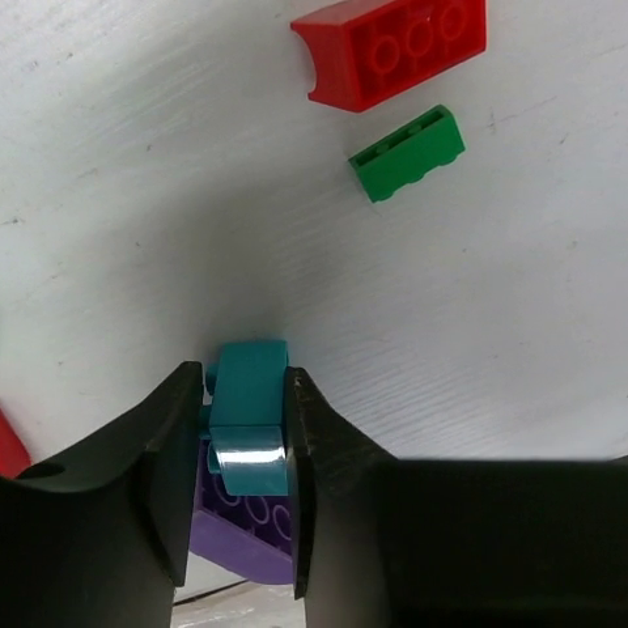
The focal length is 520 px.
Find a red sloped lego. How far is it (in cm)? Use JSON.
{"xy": [374, 49], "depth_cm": 9.2}
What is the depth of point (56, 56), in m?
0.10
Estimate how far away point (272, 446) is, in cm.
13.1
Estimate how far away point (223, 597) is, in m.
0.25
